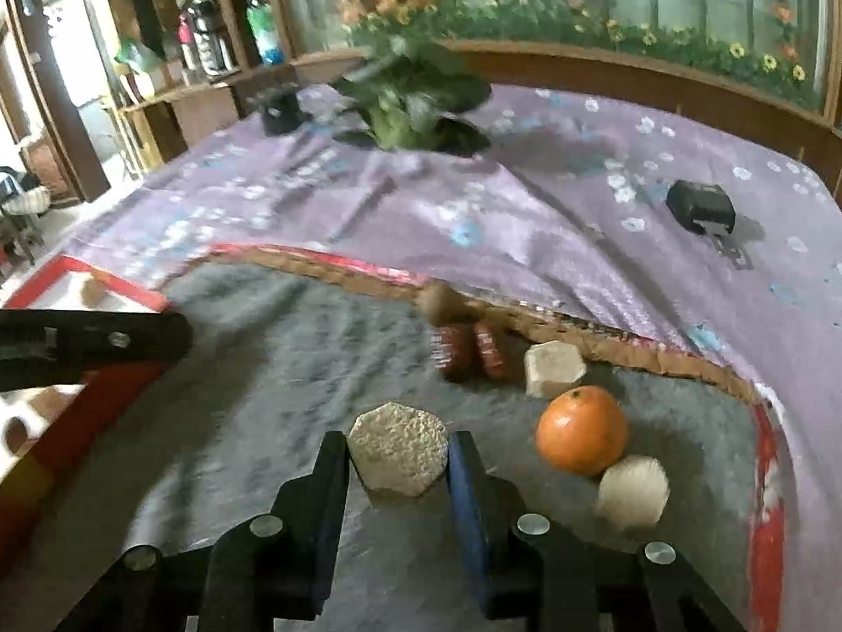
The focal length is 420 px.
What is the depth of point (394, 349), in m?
0.211
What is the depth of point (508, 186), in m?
0.298
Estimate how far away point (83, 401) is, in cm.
18.1
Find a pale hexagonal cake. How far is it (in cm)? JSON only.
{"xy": [398, 456], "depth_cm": 11.6}
